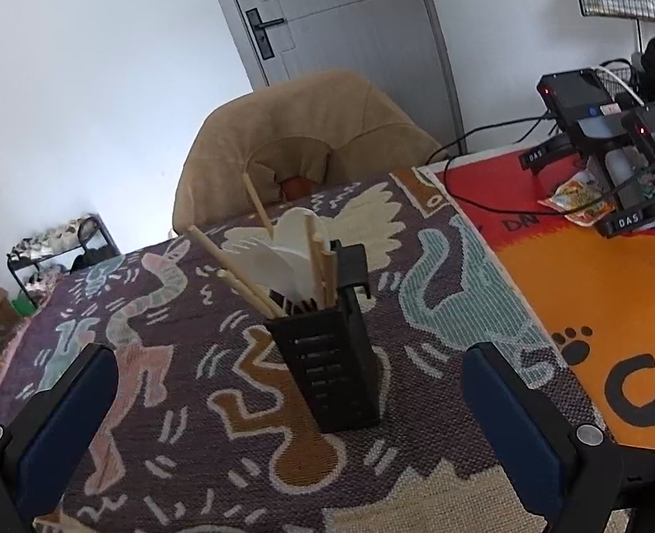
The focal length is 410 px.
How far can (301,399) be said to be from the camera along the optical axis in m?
0.330

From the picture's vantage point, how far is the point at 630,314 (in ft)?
0.941

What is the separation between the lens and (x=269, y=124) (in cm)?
78.4

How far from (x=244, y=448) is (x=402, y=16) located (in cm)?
177.3

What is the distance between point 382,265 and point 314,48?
146.1 centimetres

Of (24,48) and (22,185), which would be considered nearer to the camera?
(24,48)

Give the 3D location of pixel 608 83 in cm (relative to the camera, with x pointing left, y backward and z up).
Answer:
(-38.5, -41.0, 22.9)

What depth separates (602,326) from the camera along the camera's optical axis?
0.291 m

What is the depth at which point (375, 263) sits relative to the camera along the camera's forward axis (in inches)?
17.98

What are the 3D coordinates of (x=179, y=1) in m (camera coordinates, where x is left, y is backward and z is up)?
(0.612, -1.393, 1.125)

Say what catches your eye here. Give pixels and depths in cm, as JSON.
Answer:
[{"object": "patterned woven cloth", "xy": [414, 516], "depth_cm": 22.1}, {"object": "orange mat", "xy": [633, 304], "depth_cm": 29.2}]

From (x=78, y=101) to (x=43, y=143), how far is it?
32.8cm

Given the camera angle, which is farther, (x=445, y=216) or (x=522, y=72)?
(x=522, y=72)

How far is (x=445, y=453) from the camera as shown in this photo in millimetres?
252

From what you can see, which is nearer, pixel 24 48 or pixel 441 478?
pixel 441 478

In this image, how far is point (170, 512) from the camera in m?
0.257

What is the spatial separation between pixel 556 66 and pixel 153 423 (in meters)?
1.111

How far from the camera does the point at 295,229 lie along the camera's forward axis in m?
0.269
